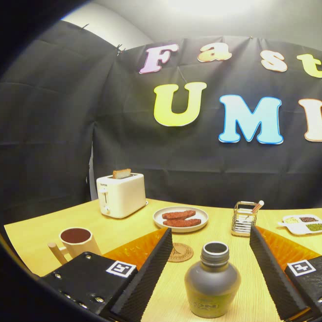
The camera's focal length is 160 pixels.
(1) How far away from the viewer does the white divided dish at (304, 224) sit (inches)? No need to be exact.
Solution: 13 inches
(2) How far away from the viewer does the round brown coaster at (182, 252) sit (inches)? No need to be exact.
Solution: 14 inches
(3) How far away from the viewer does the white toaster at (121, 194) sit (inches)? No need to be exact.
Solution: 24 inches
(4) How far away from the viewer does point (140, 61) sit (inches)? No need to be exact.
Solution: 43 inches
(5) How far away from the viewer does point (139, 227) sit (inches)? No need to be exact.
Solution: 20 inches
